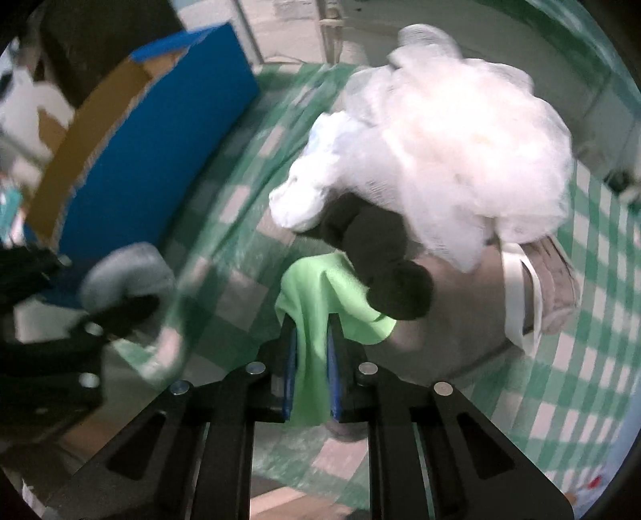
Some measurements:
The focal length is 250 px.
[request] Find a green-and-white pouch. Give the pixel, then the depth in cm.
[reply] I don't see a green-and-white pouch.
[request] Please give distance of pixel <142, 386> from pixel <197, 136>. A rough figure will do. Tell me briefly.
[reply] Close to 25 cm.
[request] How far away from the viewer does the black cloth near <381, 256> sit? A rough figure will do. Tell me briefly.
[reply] Around 12 cm.
